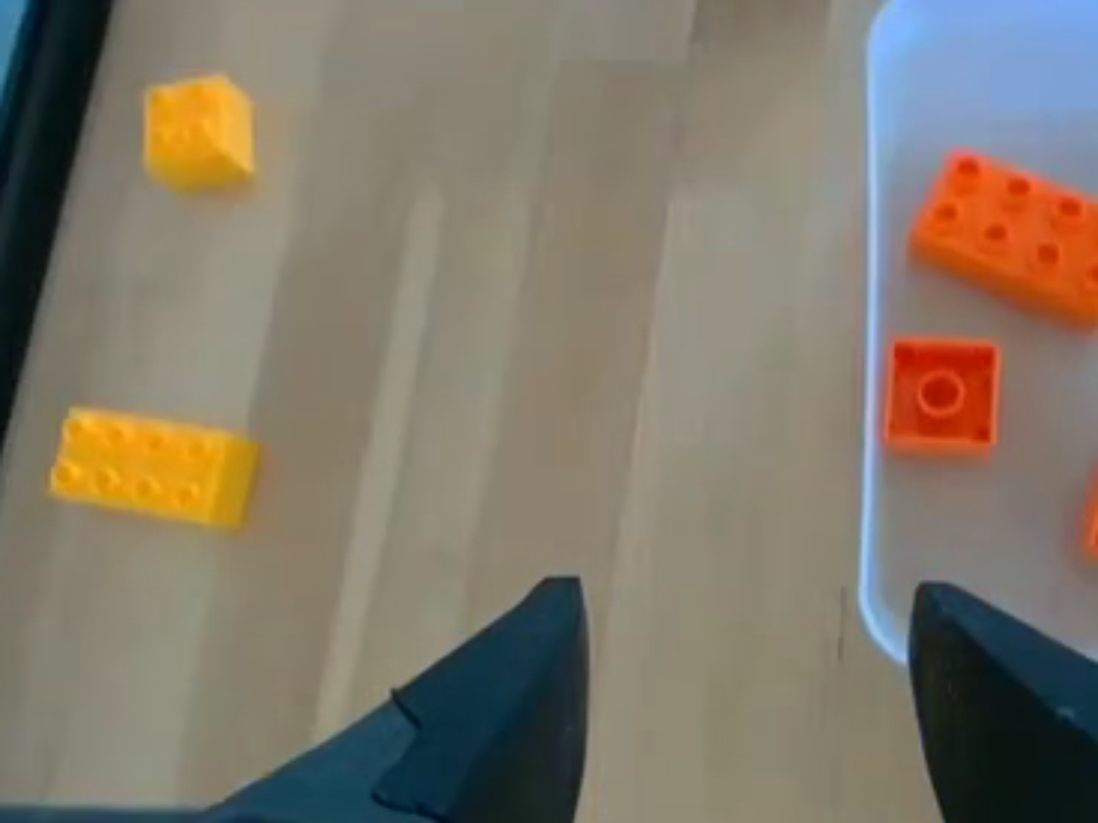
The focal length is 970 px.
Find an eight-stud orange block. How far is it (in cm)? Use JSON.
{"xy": [1009, 231], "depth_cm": 29.5}
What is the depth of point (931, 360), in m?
0.298
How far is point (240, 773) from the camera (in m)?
0.324
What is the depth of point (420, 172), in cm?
35.8
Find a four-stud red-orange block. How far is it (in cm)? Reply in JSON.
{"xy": [943, 369], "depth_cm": 29.6}
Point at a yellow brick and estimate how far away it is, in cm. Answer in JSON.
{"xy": [139, 465], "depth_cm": 33.2}
